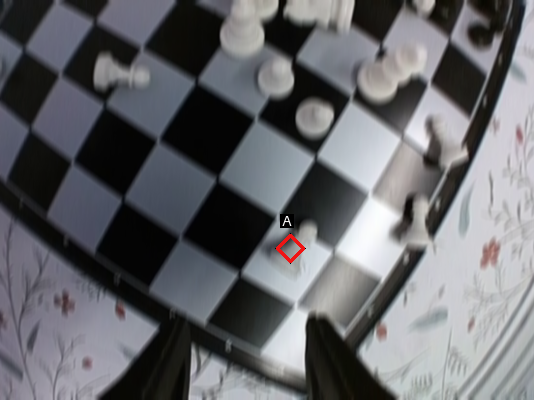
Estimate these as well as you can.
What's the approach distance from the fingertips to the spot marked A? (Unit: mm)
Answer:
51
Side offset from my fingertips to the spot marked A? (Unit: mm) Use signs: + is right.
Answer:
19
